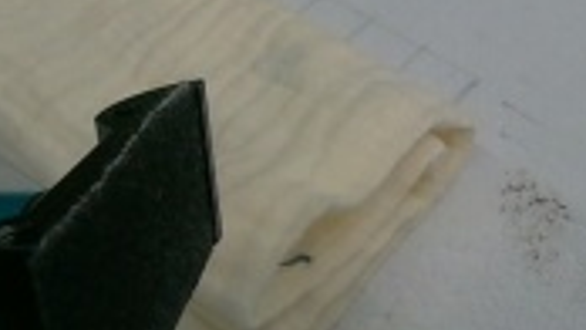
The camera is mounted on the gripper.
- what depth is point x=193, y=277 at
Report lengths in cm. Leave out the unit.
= 10.0
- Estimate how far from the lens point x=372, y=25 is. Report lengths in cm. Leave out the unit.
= 21.9
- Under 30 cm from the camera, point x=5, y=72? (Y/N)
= Y.
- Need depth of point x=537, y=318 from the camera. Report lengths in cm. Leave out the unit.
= 15.8
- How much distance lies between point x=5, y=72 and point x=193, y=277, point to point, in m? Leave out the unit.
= 0.115
